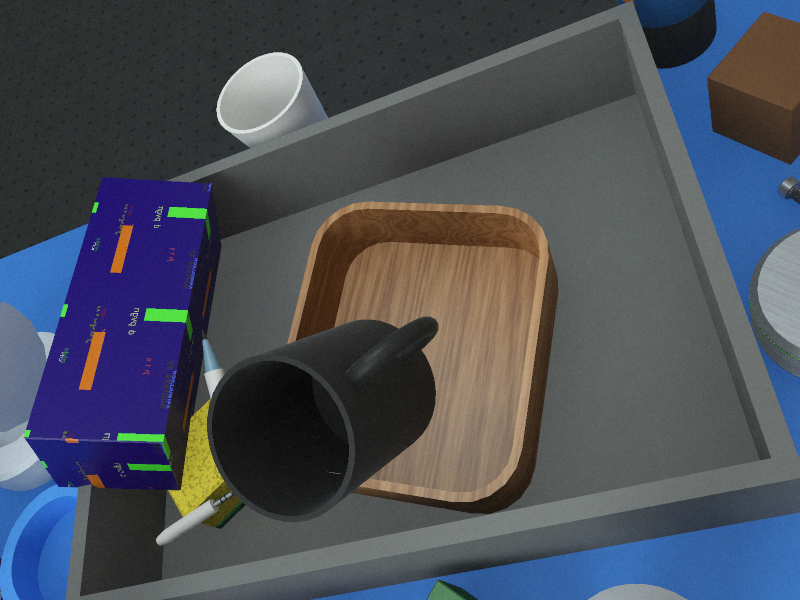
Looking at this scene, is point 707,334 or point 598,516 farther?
point 707,334

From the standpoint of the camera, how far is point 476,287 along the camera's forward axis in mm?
486

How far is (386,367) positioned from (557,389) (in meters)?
0.124

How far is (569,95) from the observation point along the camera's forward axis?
52.6cm

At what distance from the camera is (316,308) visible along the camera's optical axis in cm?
47.8

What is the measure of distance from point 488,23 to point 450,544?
1.320 meters

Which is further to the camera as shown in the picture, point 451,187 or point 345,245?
point 451,187

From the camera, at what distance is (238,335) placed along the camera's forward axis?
1.905ft

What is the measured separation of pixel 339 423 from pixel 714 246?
9.04 inches

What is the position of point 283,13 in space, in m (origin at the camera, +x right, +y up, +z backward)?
(-0.270, 0.663, -1.786)

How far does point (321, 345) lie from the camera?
378 mm

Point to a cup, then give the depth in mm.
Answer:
(267, 99), 610 mm

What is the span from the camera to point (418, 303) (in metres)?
0.493

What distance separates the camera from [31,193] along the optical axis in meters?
1.879

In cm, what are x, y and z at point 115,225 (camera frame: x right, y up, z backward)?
(-19.2, 5.0, -52.0)

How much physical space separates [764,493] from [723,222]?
0.186 meters

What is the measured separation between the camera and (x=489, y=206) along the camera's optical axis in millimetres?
450

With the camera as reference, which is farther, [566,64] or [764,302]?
[566,64]

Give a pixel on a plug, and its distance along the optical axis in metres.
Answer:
(191, 520), 0.474 metres
